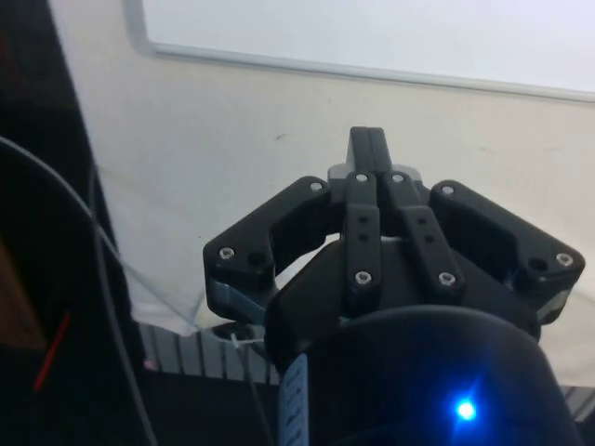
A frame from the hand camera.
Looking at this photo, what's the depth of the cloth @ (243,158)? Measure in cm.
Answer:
66.9cm
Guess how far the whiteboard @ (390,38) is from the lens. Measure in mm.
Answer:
540mm
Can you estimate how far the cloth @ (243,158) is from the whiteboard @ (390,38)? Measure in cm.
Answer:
22.2cm
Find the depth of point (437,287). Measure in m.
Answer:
0.139m
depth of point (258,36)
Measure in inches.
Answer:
21.7in
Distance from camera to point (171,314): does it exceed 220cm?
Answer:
no
